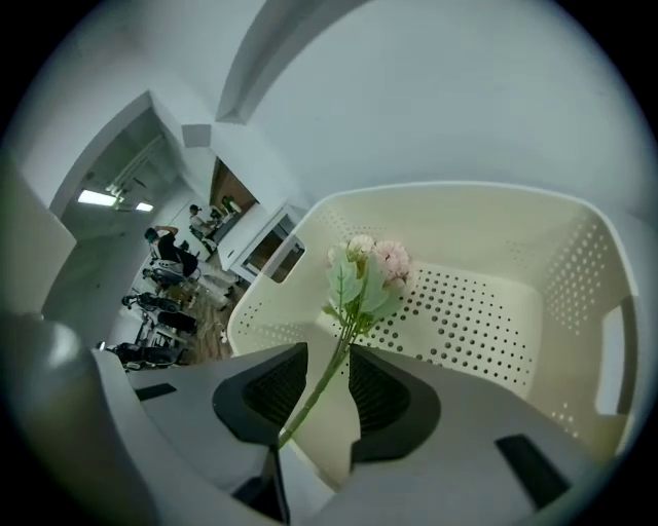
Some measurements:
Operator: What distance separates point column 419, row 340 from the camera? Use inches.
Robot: approx. 7.1 inches
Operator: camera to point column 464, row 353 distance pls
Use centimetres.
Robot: approx. 14.2 centimetres
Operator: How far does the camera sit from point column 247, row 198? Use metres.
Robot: approx. 2.111 metres
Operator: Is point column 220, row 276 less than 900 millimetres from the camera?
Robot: no
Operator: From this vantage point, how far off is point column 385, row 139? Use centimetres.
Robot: approx. 47.6 centimetres
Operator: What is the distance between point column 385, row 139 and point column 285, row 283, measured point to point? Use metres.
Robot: approx. 0.629 metres
